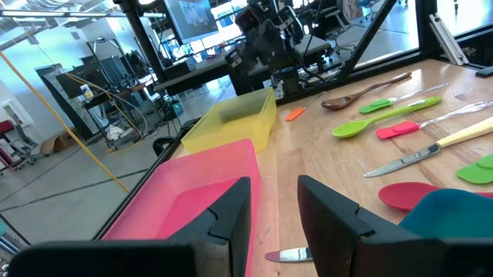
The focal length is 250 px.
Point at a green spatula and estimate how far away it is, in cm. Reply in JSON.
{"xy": [351, 128], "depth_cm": 45.2}
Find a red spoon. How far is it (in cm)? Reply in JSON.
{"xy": [401, 195], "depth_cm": 27.3}
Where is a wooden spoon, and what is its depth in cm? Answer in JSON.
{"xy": [334, 104], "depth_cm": 56.9}
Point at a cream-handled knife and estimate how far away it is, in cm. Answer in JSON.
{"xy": [470, 135], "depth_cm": 33.0}
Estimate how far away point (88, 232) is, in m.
2.277
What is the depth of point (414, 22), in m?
0.711
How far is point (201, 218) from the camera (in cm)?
6.8
